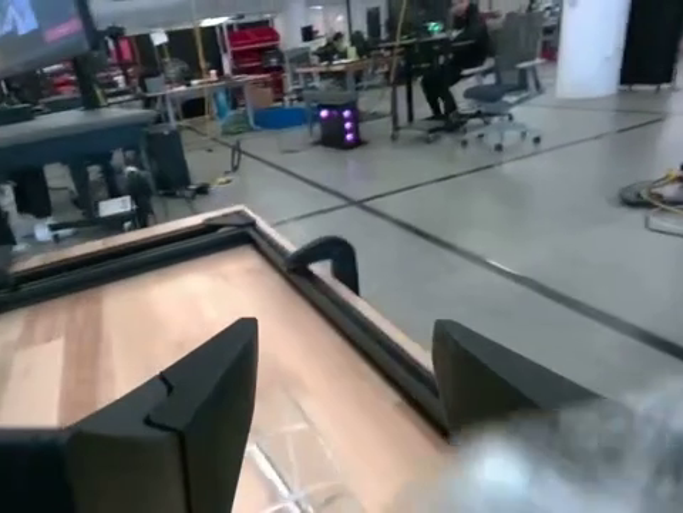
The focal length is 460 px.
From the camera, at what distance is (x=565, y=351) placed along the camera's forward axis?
67.00 inches

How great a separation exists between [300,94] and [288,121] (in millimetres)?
394

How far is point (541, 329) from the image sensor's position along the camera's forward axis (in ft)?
5.982

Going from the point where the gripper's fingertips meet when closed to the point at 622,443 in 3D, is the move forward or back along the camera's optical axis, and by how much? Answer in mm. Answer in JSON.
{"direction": "back", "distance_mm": 52}

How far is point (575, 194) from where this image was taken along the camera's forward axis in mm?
3090

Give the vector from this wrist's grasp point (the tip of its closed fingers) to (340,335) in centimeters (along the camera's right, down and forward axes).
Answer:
(-0.2, 4.9, 28.8)

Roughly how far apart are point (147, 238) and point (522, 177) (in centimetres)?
333.7

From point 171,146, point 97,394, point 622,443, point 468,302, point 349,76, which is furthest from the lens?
point 349,76

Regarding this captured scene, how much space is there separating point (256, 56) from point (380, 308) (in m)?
4.136

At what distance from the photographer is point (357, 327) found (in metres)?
0.382

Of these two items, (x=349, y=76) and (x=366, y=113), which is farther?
(x=366, y=113)

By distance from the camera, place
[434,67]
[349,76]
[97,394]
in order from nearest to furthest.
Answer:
1. [97,394]
2. [434,67]
3. [349,76]

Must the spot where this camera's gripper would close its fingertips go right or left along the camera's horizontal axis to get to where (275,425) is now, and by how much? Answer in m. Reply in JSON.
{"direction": "left", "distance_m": 0.046}

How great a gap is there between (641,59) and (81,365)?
6.342 m

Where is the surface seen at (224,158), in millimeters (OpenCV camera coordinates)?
(-1252, -1034, 4799)

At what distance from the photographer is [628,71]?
5297mm

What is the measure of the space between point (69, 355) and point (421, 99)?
524.7 centimetres

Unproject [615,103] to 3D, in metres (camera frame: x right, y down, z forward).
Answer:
(3.015, -1.694, 5.338)

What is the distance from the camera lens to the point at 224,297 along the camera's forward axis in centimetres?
47.5

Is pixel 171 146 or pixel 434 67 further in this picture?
pixel 434 67

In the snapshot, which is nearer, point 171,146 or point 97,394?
point 97,394

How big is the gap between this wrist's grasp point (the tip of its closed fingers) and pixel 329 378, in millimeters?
250

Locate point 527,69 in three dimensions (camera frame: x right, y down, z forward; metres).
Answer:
(1.547, -1.571, 3.992)

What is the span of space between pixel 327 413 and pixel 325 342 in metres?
0.082

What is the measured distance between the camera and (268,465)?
27.7 centimetres

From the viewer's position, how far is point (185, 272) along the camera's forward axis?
1.765 ft

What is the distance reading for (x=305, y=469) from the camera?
0.899ft
